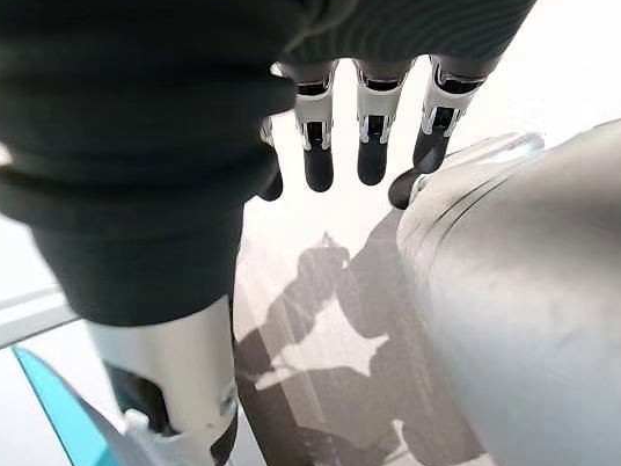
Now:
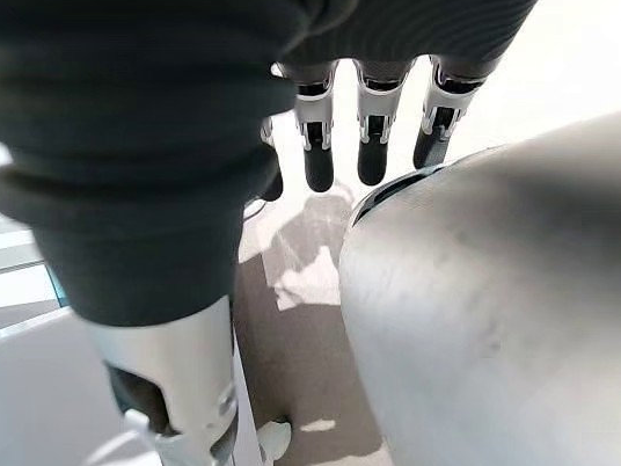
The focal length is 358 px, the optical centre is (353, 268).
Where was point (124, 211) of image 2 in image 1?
on the gripper
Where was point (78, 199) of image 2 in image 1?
on the gripper
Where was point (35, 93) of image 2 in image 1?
on the gripper
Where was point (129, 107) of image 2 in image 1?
on the gripper
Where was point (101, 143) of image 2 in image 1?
on the gripper
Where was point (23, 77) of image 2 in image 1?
on the gripper
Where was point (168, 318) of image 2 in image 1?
on the gripper
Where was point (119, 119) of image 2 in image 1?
on the gripper
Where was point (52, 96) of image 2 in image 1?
on the gripper
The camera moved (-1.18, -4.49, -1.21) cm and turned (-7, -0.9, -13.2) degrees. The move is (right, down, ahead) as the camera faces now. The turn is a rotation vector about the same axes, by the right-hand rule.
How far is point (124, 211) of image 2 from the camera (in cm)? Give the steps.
In image 1: it moves with the camera, so can't triangulate
Depth by eye ~ 4.5 cm
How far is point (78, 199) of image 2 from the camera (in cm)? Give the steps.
In image 1: it moves with the camera, so can't triangulate
Depth by eye ~ 4.3 cm
